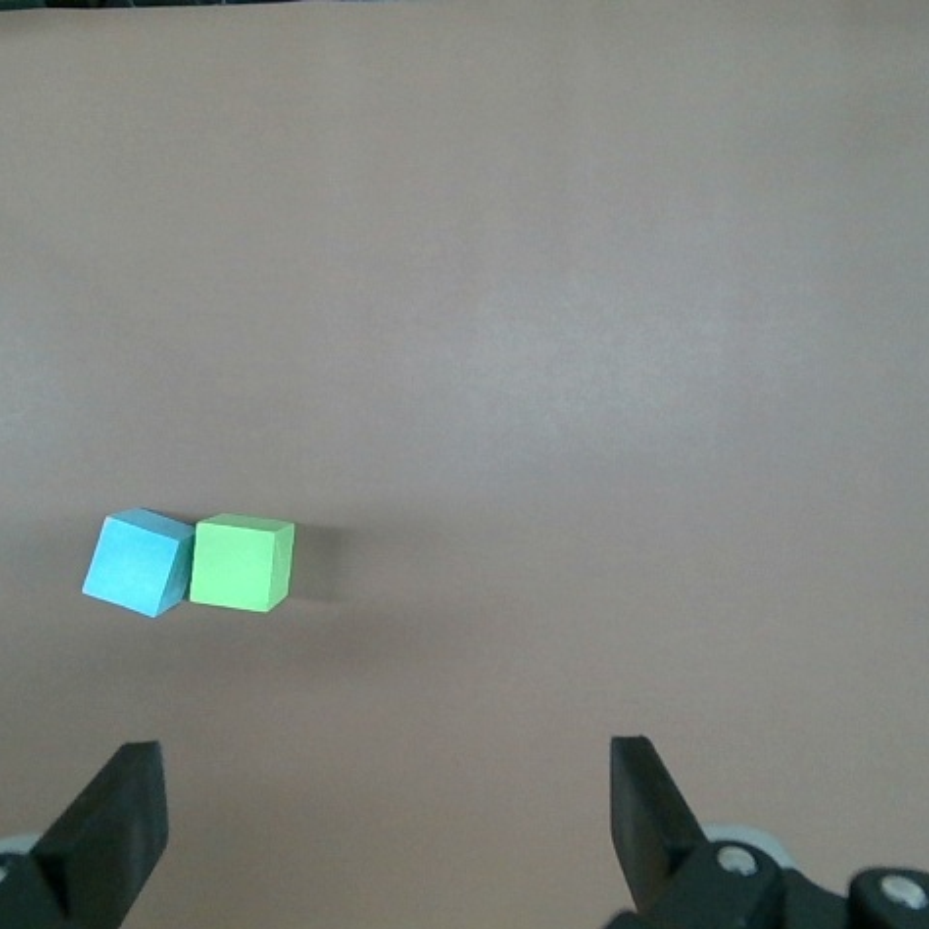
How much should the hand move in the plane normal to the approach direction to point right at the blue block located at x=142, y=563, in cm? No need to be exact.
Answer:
left 21 centimeters; down 5 centimeters
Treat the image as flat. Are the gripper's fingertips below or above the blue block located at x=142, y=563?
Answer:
below
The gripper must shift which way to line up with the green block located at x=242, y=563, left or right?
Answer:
left
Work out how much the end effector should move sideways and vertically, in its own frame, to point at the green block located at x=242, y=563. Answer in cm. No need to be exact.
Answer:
left 13 centimeters; down 5 centimeters
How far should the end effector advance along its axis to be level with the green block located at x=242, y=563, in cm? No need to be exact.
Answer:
~39 centimeters
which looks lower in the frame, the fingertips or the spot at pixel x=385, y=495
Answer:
the fingertips
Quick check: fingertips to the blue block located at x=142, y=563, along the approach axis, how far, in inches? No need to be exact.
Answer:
~16 inches
